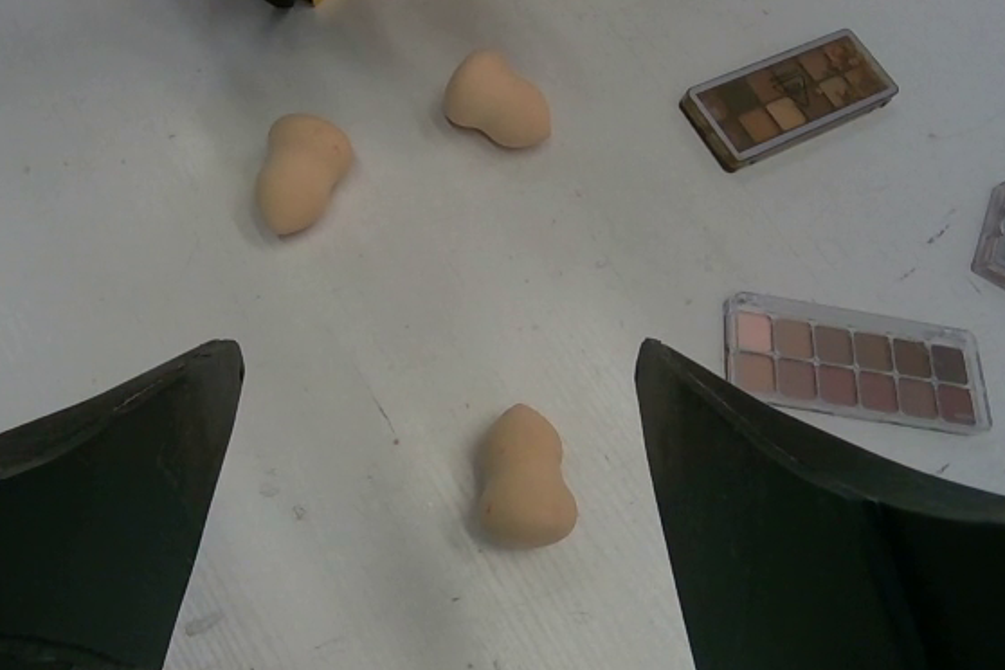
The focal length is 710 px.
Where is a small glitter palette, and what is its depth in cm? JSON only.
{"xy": [796, 353], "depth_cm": 34.1}
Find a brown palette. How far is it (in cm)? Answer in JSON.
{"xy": [793, 96], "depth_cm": 40.3}
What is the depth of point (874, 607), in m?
0.065
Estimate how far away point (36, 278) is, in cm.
30.6
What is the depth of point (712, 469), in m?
0.106
